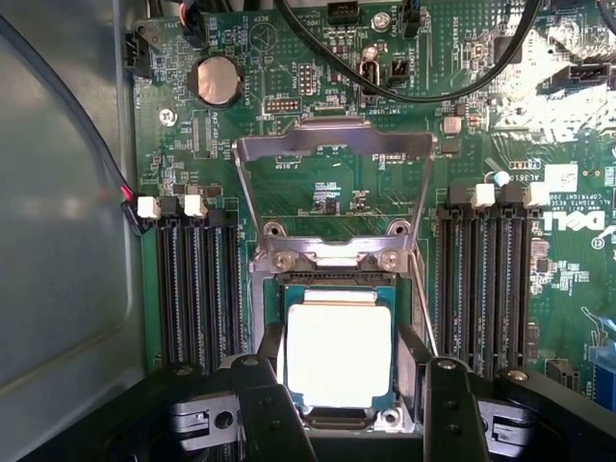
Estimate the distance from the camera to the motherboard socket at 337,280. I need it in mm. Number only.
165

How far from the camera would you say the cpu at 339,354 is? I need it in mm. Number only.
144

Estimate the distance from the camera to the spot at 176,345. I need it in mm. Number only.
178

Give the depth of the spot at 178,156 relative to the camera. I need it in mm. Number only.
173

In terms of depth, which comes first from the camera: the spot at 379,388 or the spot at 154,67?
spot at 379,388

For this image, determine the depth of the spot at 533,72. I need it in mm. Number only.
157

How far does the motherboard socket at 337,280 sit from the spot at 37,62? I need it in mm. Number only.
132

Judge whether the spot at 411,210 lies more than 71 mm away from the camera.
yes

